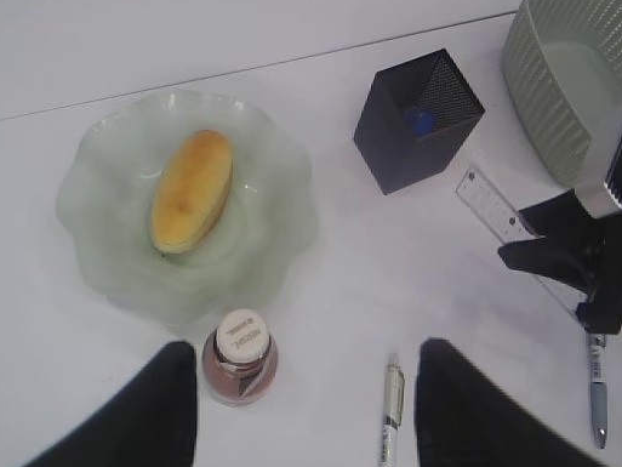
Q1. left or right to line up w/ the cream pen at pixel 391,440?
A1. Right.

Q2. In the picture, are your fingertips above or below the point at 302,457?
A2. Above.

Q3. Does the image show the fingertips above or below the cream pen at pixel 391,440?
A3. Above.

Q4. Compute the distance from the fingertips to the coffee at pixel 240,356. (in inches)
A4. 9.6in.

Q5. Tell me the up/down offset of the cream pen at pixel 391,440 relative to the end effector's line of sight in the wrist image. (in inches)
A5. 10.6in down.

